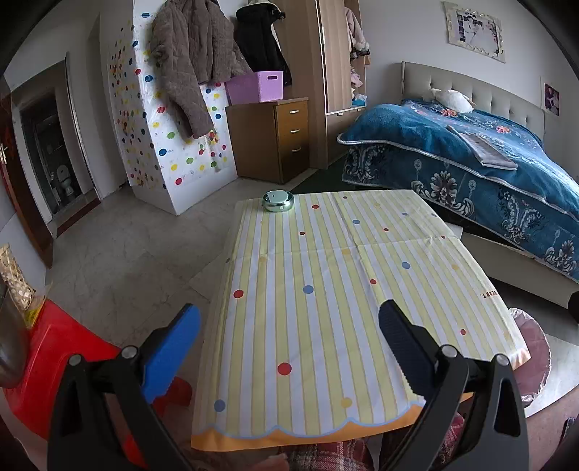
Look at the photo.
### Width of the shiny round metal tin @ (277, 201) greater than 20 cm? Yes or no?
no

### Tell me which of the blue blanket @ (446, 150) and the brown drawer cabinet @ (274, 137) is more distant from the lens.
the brown drawer cabinet

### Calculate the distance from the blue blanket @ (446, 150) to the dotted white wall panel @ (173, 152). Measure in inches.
53 in

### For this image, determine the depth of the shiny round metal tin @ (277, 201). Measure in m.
0.45 m

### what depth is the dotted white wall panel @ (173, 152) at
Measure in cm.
114 cm

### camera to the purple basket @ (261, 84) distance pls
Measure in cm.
112 cm

